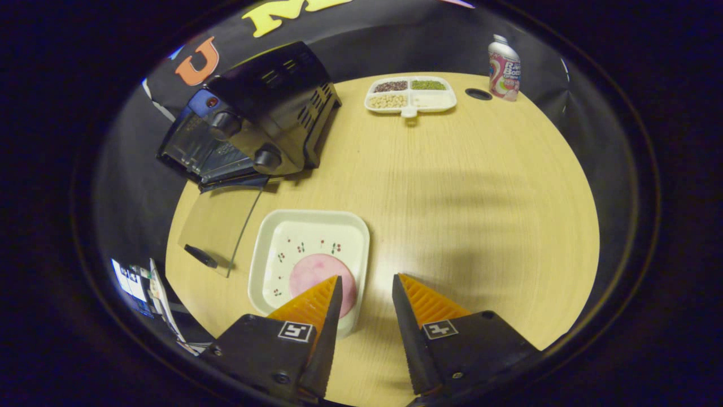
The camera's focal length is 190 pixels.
Where along the depth axis is the white square plate at (294, 226), counting from the camera? (in mm)
Answer:
~202mm
Where along the depth axis is the surface at (246, 258), counting from the camera? (in mm)
Answer:
~206mm
Where along the depth axis is the oven at (265, 118), counting from the camera? (in mm)
Answer:
~136mm
